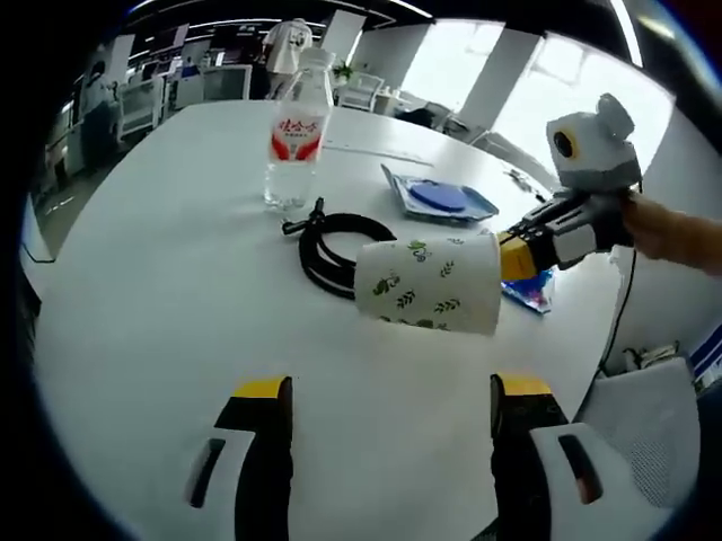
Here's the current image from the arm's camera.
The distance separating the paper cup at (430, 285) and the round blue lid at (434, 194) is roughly 29 cm.
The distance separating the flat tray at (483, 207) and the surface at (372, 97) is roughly 313 cm.
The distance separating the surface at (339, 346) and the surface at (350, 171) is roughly 30 cm.
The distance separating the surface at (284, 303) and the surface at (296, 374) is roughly 6 cm.
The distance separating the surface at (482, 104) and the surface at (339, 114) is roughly 265 cm.
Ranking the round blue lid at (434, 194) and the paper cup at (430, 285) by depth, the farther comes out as the round blue lid.
